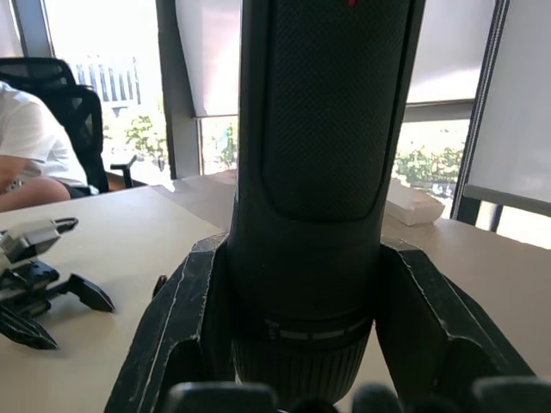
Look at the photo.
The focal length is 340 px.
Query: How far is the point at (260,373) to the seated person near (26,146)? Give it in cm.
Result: 133.2
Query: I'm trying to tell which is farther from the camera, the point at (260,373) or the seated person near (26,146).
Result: seated person near (26,146)
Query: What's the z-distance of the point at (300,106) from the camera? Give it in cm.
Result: 5.9
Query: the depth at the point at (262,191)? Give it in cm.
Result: 6.6
